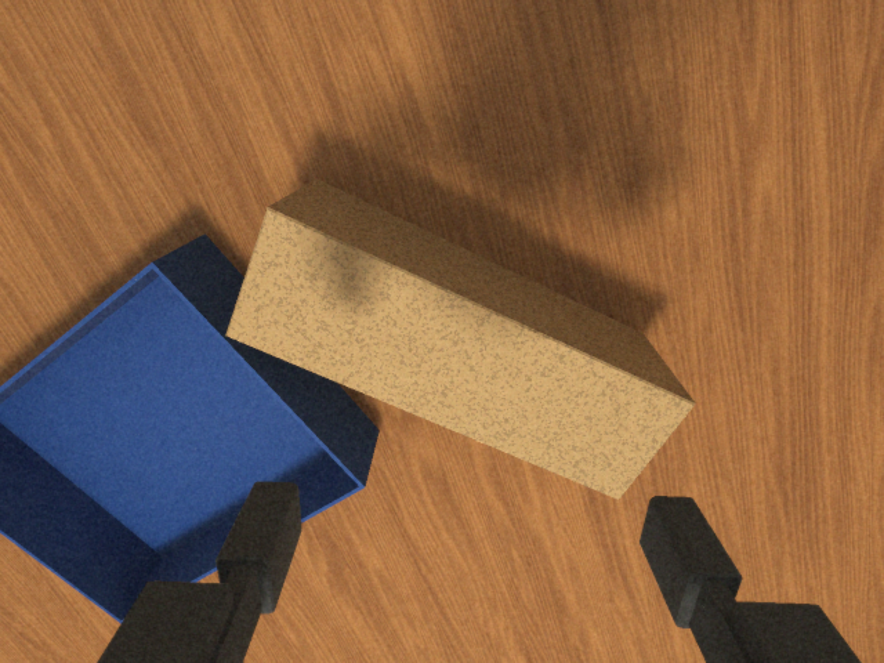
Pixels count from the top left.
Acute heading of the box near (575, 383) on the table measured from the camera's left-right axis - 25°
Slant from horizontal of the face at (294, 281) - 0°
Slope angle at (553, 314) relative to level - 90°
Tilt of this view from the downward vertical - 24°
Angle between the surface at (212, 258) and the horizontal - 90°
